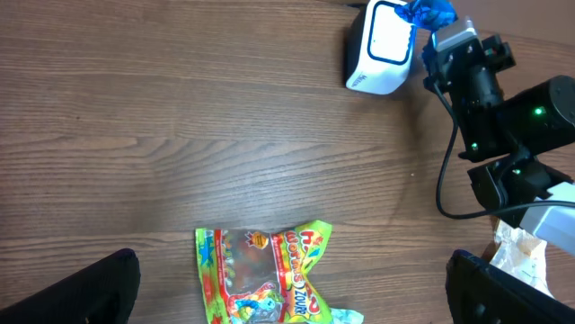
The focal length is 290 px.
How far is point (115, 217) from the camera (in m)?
0.360
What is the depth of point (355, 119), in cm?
48.2
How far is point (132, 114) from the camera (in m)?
0.387
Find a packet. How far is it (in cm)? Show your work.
Pixel: (256, 264)
Opposite edges: (199, 273), (308, 271)
Span in pixels = sqrt((308 - 199)^2 + (273 - 271)^2) = 109 px
True span: about 14.1 cm
Depth = focal length * true span / span in pixels = 290 * 14.1 / 109 = 37.5 cm
